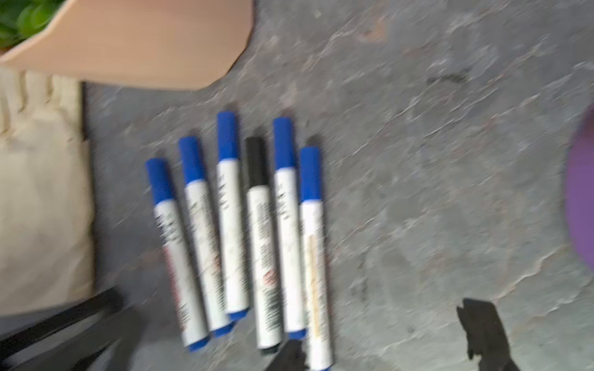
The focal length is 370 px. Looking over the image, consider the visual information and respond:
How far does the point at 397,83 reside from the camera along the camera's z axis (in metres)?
0.229

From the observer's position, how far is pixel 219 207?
30.3 cm

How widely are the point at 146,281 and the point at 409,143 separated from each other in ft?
0.772

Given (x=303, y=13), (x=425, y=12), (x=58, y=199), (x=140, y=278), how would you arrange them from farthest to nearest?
(x=58, y=199)
(x=140, y=278)
(x=303, y=13)
(x=425, y=12)

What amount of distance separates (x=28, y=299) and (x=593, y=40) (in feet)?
1.572

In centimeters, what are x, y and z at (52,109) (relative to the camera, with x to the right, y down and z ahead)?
(-20.9, -6.7, 39.0)

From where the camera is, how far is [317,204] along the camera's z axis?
250 mm

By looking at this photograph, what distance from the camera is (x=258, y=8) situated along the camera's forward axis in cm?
28.7

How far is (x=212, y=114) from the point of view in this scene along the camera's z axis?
30.8 cm

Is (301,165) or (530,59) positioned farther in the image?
(301,165)

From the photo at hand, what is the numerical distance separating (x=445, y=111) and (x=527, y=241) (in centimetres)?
8.7

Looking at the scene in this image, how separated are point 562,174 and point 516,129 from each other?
0.035 meters

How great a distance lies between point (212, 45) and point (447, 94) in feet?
0.517

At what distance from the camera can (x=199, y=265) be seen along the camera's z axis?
31.3 cm

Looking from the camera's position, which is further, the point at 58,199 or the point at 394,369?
the point at 58,199

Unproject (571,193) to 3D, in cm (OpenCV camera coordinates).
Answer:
(14.7, 0.5, 17.0)

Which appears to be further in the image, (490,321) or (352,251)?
(352,251)

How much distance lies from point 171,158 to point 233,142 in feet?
0.219

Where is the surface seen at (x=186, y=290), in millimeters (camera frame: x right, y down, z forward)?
(-73, 69, 302)

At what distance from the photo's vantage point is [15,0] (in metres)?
0.231

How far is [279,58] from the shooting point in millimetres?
277

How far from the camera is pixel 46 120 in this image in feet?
1.293

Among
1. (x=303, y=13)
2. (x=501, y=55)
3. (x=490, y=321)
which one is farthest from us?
(x=303, y=13)
